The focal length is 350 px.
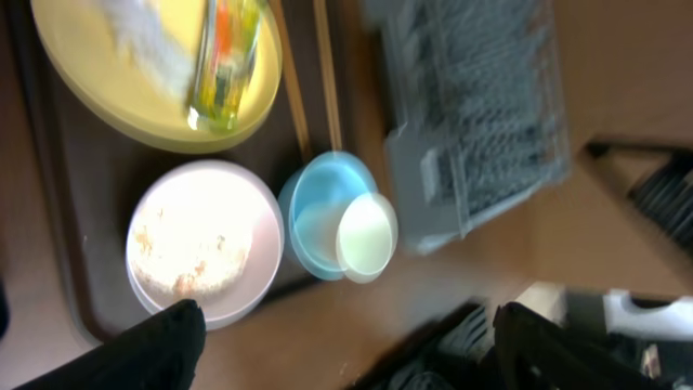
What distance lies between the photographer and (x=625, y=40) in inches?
28.57

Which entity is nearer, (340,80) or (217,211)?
(217,211)

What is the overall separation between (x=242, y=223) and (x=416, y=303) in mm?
313

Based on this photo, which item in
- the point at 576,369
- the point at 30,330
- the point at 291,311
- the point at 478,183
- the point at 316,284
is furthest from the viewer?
the point at 478,183

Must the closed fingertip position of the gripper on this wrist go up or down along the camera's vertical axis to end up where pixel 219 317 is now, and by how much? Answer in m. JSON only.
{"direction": "down", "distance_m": 0.059}

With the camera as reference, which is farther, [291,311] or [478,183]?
[478,183]

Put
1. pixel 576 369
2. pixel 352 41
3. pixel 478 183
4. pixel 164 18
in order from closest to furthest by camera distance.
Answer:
1. pixel 576 369
2. pixel 164 18
3. pixel 352 41
4. pixel 478 183

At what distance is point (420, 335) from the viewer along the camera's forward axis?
0.521 m

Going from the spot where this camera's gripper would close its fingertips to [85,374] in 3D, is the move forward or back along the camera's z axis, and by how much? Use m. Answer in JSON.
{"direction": "back", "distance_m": 0.037}

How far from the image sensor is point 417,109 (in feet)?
1.478

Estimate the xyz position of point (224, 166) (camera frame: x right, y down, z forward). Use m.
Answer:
(-0.098, -0.023, 0.277)

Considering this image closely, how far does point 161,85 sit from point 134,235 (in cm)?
12.2

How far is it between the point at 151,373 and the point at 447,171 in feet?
1.345

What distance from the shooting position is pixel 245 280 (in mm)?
300

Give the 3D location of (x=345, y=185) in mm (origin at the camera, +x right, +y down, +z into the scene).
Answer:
(-3, -11, 396)

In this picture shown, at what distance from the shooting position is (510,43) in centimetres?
68.0

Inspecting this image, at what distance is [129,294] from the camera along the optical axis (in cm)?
26.4

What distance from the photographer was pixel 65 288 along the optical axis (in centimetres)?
23.7

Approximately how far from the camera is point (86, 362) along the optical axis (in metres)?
0.061

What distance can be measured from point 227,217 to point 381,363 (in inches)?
11.48

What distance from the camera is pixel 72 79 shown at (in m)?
0.243

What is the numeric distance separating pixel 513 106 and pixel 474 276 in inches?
13.17

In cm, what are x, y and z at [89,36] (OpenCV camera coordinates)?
(-18.8, -11.5, 25.1)

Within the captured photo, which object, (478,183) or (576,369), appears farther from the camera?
(478,183)

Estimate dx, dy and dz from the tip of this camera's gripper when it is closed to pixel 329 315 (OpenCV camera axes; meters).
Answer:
(-0.021, 0.103, 0.305)

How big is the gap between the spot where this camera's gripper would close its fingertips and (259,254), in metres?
0.228

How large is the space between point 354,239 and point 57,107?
24.3 centimetres
